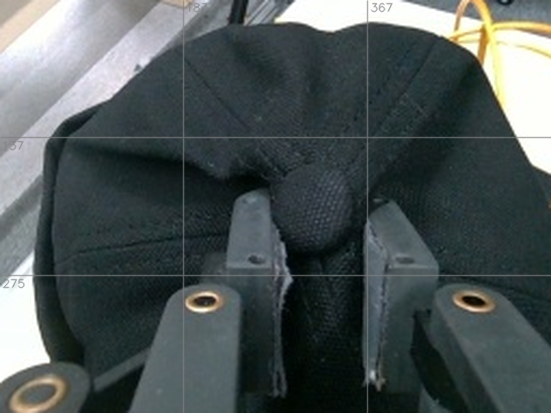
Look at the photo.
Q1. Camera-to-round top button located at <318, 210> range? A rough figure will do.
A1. 9 cm

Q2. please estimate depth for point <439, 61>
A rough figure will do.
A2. 13 cm

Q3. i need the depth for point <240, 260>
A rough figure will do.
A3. 8 cm

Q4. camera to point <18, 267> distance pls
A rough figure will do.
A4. 131 cm

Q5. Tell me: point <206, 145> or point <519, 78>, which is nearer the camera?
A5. Point <206, 145>

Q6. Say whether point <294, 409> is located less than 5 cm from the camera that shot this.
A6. No

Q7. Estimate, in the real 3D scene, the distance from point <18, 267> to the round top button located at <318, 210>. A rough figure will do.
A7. 143 cm

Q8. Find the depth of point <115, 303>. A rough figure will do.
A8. 11 cm

